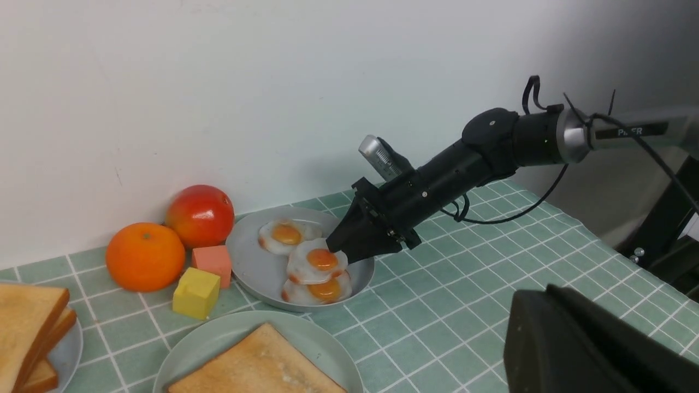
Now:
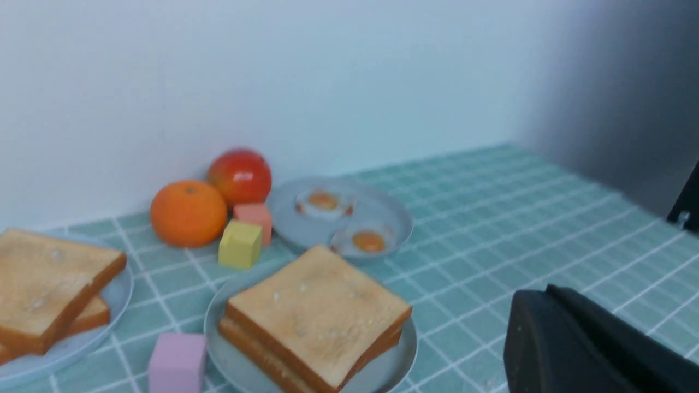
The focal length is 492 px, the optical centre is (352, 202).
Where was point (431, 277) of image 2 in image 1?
[387, 325]
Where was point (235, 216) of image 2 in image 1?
[193, 260]
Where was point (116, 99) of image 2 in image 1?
[71, 142]
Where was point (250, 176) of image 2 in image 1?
[210, 217]
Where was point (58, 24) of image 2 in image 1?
[7, 73]
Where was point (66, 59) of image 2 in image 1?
[16, 106]
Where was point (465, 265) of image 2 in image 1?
[423, 311]
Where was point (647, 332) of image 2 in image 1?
hidden
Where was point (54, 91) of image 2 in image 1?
[4, 137]
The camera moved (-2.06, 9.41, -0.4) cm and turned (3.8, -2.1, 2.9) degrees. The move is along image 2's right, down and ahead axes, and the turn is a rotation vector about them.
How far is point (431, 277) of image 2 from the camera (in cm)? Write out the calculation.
Same point in image 1: (387, 325)
Lens distortion: small
Without the rotation = (387, 325) rotated by (-3.8, 2.1, -2.9) degrees = (413, 358)
Parallax in y = 358 - 277 = 81 px
Pixels from centre = 358 - 202 = 156 px
Depth = (focal length · move down - pixels from centre · move ahead) / parallax = (492 · 9.41 - 156 · (-0.4)) / 81 = (4629.72 - (-62.4)) / 81 = 4692.12 / 81 = 57.9 cm
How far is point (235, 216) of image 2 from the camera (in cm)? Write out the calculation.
Same point in image 1: (193, 260)
Lens distortion: small
Without the rotation = (193, 260) rotated by (-3.8, 2.1, -2.9) degrees = (215, 300)
Parallax in y = 300 - 216 = 84 px
Pixels from centre = 300 - 202 = 98 px
Depth = (focal length · move down - pixels from centre · move ahead) / parallax = (492 · 9.41 - 98 · (-0.4)) / 84 = (4629.72 - (-39.2)) / 84 = 4668.92 / 84 = 55.6 cm
